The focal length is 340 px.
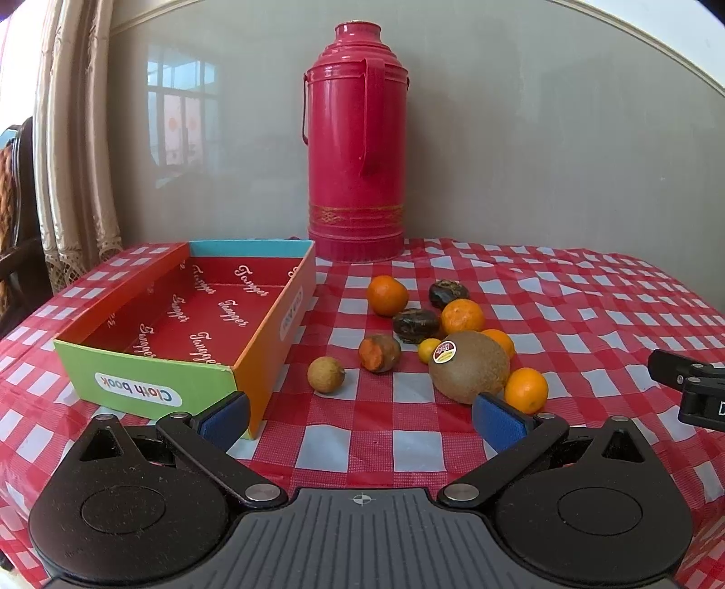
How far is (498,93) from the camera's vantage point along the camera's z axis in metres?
0.486

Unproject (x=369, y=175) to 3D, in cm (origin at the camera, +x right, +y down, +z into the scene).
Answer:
(0.9, -18.5, 42.9)

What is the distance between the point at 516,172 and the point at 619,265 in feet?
0.918

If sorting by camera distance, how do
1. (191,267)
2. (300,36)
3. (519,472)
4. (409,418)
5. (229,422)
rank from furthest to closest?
(300,36), (191,267), (409,418), (229,422), (519,472)

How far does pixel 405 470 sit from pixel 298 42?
663 mm

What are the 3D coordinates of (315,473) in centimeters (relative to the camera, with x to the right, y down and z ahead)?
(-2.7, 9.1, 17.6)

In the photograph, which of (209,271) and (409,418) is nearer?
(409,418)

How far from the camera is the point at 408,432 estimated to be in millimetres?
206

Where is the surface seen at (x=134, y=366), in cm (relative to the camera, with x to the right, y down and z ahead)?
(-13.9, 3.3, 17.1)

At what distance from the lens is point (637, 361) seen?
0.841 ft

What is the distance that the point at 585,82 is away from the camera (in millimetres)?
444

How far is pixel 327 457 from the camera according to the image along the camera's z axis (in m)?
0.188

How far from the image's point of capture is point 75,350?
0.564 feet

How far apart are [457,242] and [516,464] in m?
0.568

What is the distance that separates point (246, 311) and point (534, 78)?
25.09 inches

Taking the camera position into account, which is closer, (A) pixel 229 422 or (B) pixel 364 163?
(A) pixel 229 422

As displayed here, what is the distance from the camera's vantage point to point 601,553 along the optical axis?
0.035m

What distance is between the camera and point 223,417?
0.105 metres

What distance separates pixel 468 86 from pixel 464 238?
0.294m

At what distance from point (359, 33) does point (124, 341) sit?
0.495 m

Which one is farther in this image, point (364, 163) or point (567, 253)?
point (567, 253)

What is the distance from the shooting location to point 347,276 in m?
0.436

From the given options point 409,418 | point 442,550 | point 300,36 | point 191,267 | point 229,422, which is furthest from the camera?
point 300,36
